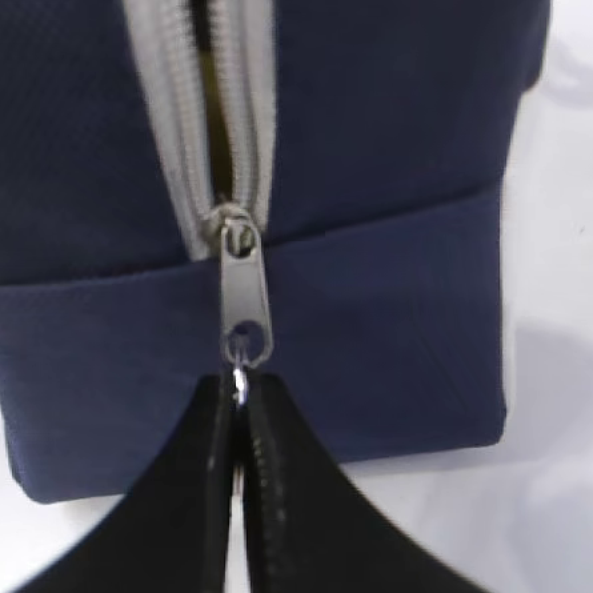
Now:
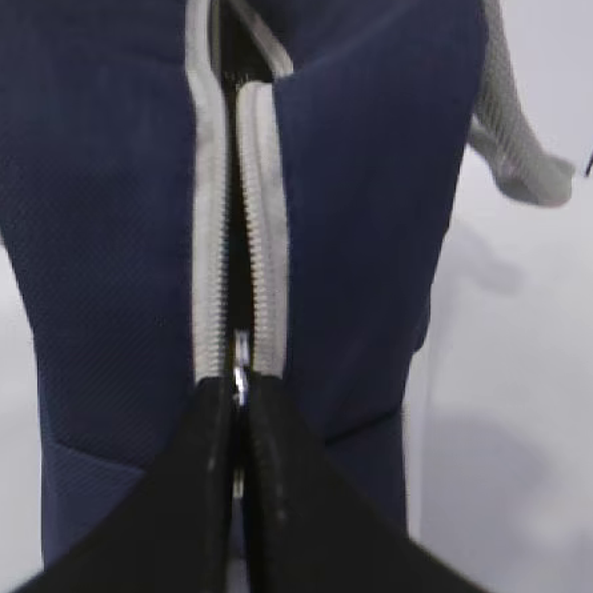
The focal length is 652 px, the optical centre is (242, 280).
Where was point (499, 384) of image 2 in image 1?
[576, 168]
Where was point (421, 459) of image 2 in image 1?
hidden
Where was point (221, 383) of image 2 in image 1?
on the gripper
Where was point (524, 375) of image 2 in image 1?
out of view
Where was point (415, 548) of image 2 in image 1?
on the gripper
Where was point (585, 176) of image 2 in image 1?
out of view
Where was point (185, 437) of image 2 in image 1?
on the gripper
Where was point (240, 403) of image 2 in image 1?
on the gripper
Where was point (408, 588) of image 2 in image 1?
on the gripper
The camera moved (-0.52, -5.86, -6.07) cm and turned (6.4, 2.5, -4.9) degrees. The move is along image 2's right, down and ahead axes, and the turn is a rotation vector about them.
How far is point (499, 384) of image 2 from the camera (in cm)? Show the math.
Match in image 1: (576, 168)
Lens distortion: small
Corrected for the turn = (576, 168) rotated by (-6.4, -2.5, 4.9) degrees = (543, 270)
Disparity in y = 270 - 384 = -114 px
Pixels from centre = 270 - 280 = -10 px
Depth = (focal length * move down - pixels from centre * move ahead) / disparity = (652 * (-5.86) - (-10) * (-6.07)) / (-114) = (-3820.72 - 60.7) / (-114) = -3881.42 / (-114) = 34.0 cm
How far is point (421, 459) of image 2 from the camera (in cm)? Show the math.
Match in image 1: hidden, so can't triangulate
Depth ≈ 31.3 cm
